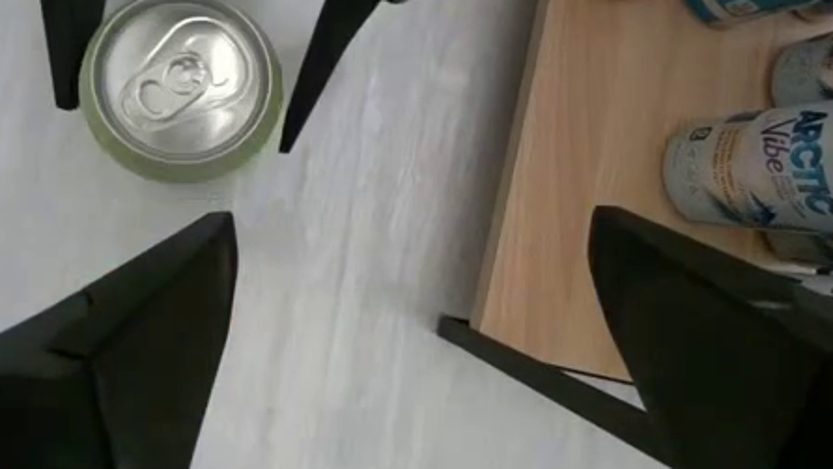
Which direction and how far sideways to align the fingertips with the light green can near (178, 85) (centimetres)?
6.7 to the left
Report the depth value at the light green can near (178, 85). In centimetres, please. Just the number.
19.7
